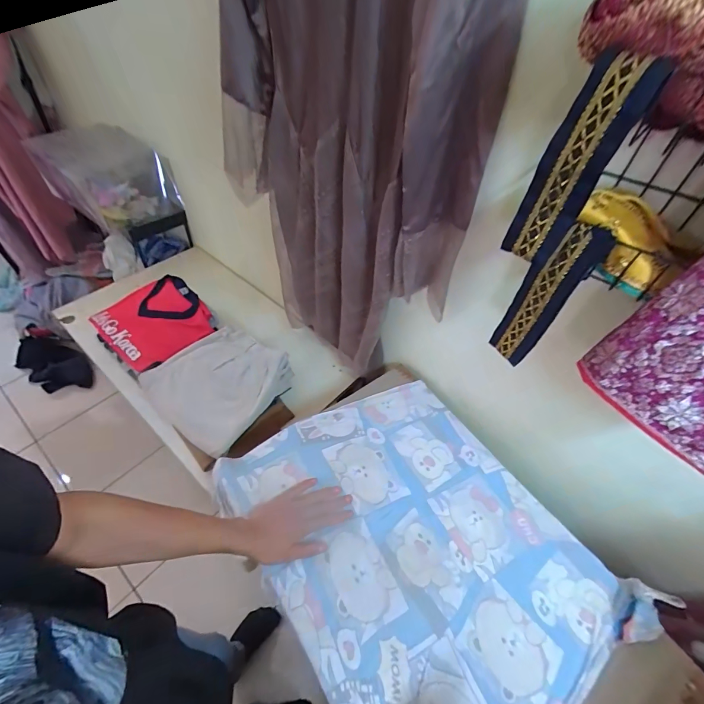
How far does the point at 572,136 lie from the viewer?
297mm

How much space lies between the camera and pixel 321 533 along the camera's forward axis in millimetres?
609

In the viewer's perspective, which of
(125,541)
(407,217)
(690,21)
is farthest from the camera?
(407,217)

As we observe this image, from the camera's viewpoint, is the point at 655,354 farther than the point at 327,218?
No

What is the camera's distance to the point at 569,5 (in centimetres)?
34.8

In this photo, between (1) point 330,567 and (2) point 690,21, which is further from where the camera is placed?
(1) point 330,567

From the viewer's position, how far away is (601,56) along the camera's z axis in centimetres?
26.8

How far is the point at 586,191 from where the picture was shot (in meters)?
0.319

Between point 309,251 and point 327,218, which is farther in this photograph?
point 309,251

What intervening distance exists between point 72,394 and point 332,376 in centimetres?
159.4

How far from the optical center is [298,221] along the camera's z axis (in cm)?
85.6

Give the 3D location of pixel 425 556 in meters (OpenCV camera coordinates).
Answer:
(0.125, 0.347, 0.596)

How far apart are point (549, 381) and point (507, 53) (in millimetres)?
617

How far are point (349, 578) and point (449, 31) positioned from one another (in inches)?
28.95

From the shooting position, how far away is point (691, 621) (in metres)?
0.646

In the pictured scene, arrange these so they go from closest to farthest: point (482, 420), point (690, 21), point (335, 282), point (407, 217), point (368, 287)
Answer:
1. point (690, 21)
2. point (407, 217)
3. point (368, 287)
4. point (335, 282)
5. point (482, 420)

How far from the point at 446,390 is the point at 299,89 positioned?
2.261 ft

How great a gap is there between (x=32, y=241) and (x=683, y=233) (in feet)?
7.586

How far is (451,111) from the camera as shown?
1.396ft

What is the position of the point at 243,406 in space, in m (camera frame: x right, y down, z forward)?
(-0.247, 0.125, 0.803)

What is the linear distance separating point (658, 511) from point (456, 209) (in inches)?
29.19

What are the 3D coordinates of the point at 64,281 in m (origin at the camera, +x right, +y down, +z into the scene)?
(-1.499, -0.366, 1.830)

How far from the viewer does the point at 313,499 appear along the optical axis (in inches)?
25.37
